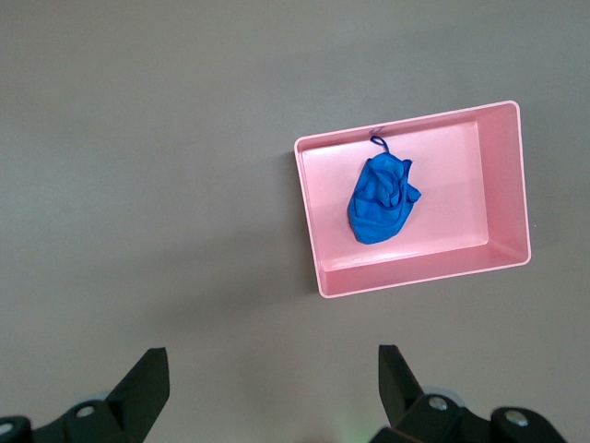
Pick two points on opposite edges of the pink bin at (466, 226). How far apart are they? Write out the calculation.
Actual span ≈ 33.2 cm
Edges: (307, 219), (523, 181)
Apparent span = √((523 - 307)² + (219 - 181)²) = 219 px
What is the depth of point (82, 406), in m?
0.105
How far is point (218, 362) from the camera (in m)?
0.665
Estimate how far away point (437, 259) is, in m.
0.600
